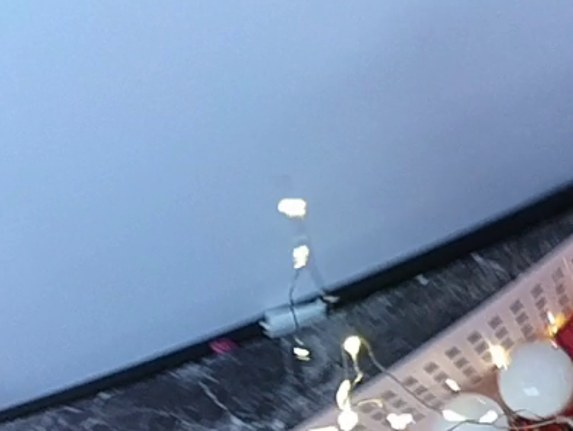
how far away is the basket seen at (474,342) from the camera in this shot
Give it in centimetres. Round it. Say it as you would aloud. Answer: Twenty-six centimetres
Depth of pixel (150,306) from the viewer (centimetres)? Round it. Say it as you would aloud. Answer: Forty-six centimetres
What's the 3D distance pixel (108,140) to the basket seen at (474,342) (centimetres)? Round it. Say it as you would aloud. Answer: Twenty-six centimetres
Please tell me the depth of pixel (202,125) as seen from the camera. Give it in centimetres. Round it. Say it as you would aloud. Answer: Thirty-two centimetres
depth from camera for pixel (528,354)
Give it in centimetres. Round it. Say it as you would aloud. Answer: Twenty-six centimetres
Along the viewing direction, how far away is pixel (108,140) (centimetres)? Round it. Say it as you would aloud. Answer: Thirty-two centimetres
